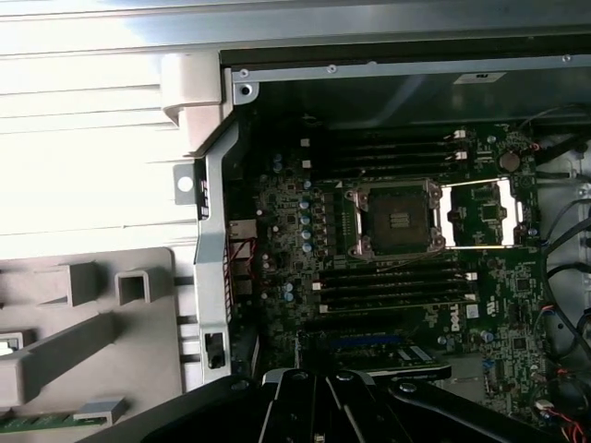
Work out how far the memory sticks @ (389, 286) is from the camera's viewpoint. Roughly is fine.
14 in
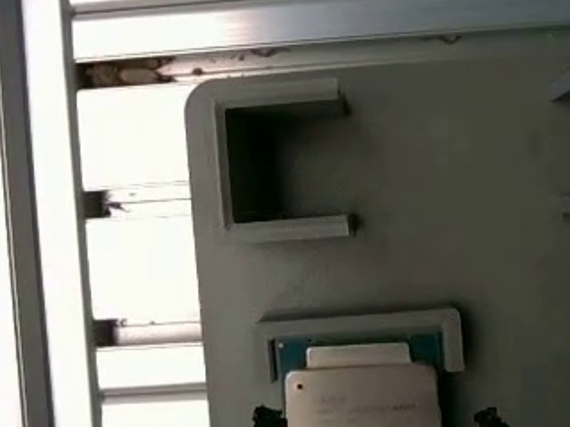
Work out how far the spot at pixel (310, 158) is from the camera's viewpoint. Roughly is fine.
8 in
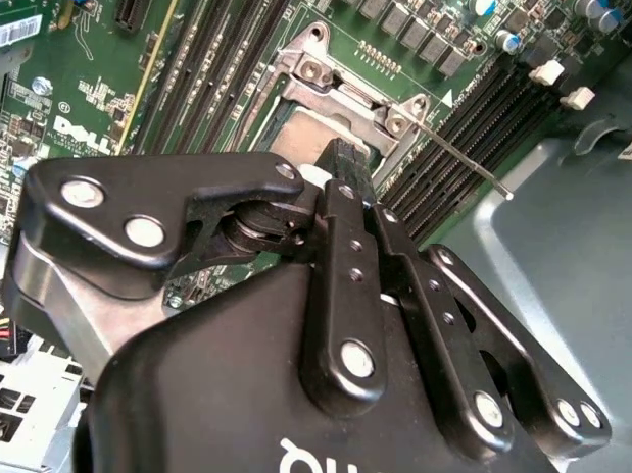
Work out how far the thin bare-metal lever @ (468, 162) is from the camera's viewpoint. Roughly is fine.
8 in
